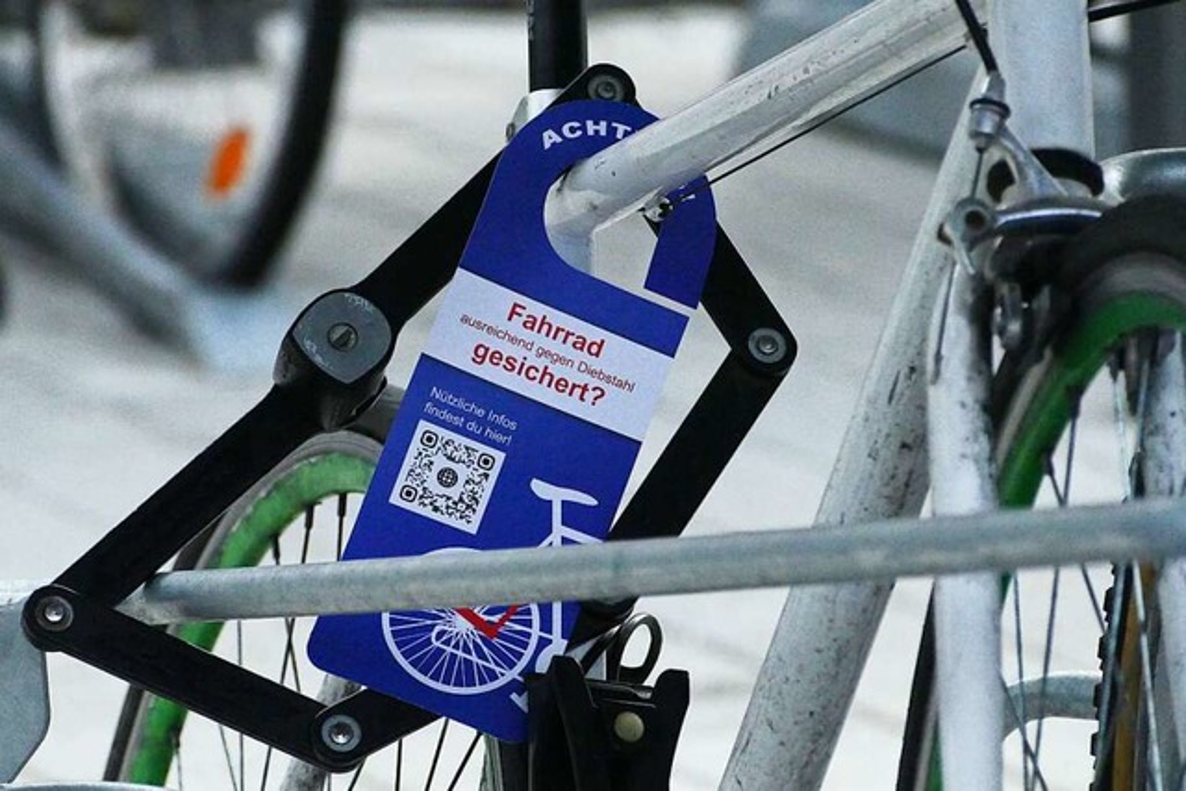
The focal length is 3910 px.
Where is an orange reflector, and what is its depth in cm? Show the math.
Position in the image: (228, 163)
Endpoints: (215, 199), (243, 126)
Apparent size = sqrt((243 - 215)**2 + (199 - 126)**2) = 78 px
Real size ~ 7.2 cm
Distance = focal length * real size / apparent size = 3910 * 7.2 / 78 = 360.9 cm
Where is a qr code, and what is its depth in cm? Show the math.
Position in the image: (447, 477)
Endpoints: (406, 454), (488, 501)
Apparent size = sqrt((488 - 406)**2 + (501 - 454)**2) = 95 px
Real size ~ 3.4 cm
Distance = focal length * real size / apparent size = 3910 * 3.4 / 95 = 139.9 cm
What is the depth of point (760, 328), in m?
1.43
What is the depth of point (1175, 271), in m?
1.23
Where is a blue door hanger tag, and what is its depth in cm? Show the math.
Position in the image: (516, 430)
Endpoints: (421, 703), (627, 108)
Apparent size = sqrt((627 - 421)**2 + (703 - 108)**2) = 630 px
Real size ~ 23.1 cm
Distance = focal length * real size / apparent size = 3910 * 23.1 / 630 = 143.4 cm
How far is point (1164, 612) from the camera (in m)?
1.25
